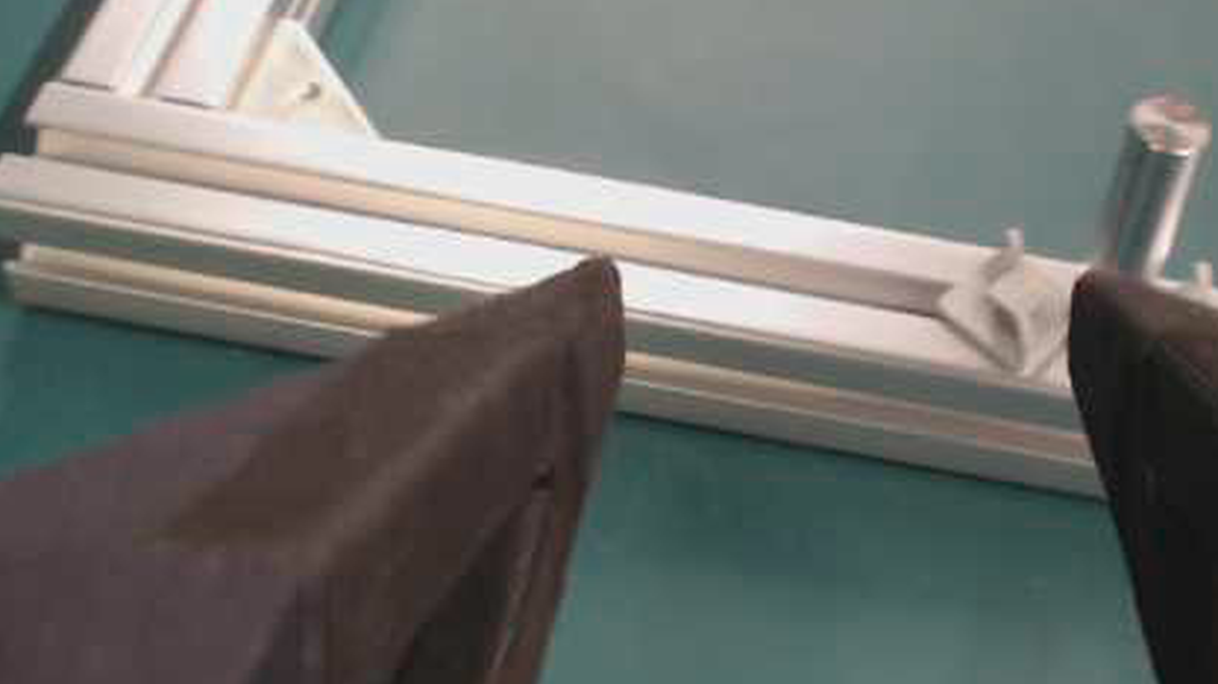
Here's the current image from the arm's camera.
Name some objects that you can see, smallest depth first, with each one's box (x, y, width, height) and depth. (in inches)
- silver metal rod: [1095, 97, 117, 182], 11.2 in
- silver metal bracket: [939, 229, 129, 147], 12.7 in
- silver metal bracket: [232, 21, 147, 117], 14.0 in

